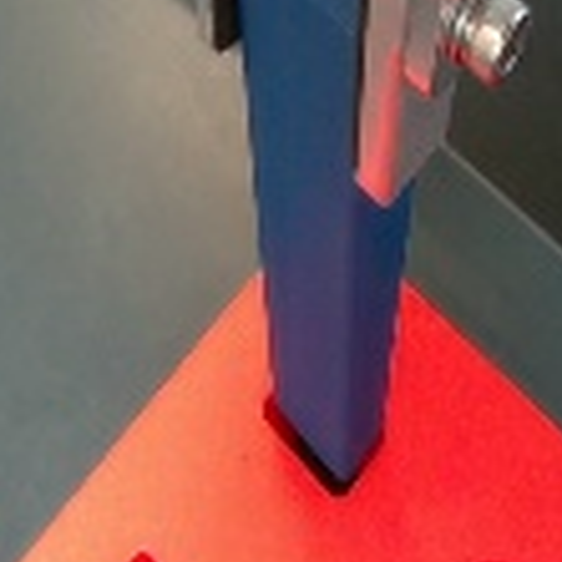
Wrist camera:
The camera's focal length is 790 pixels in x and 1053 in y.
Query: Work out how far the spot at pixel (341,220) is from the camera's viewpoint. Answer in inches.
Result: Depth: 6.1 in.
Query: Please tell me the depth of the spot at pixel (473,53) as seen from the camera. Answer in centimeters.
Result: 11.0 cm, roughly.
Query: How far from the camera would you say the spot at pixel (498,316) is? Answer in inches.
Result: Roughly 12.7 in.
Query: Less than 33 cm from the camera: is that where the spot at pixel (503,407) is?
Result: Yes
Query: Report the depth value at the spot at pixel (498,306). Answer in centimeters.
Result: Its depth is about 32.5 cm.
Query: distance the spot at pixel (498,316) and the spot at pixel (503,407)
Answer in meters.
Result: Roughly 0.072 m in a straight line.
